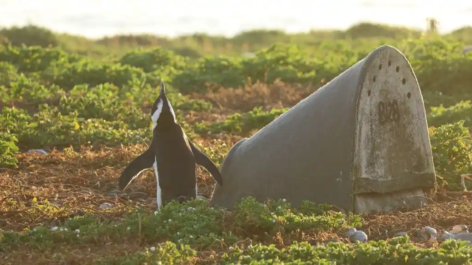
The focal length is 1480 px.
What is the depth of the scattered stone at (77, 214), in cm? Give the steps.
Edges: (69, 215), (85, 212)
Actual size ≈ 14.7 cm
Size in the image = √((85 - 69)² + (215 - 212)²) = 16 px
Depth = focal length · actual size / size in the image = 1480 · 14.7 / 16 = 1359.8 cm
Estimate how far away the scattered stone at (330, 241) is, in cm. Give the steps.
Edges: (323, 243), (337, 239)
Actual size ≈ 10.0 cm
Size in the image = √((337 - 323)² + (243 - 239)²) = 15 px
Depth = focal length · actual size / size in the image = 1480 · 10.0 / 15 = 986.7 cm
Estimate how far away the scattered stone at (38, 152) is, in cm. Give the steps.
Edges: (27, 151), (47, 153)
Actual size ≈ 25.9 cm
Size in the image = √((47 - 27)² + (153 - 151)²) = 20 px
Depth = focal length · actual size / size in the image = 1480 · 25.9 / 20 = 1916.6 cm
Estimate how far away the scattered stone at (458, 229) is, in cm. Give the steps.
Edges: (449, 231), (468, 229)
Actual size ≈ 14.4 cm
Size in the image = √((468 - 449)² + (231 - 229)²) = 19 px
Depth = focal length · actual size / size in the image = 1480 · 14.4 / 19 = 1121.7 cm
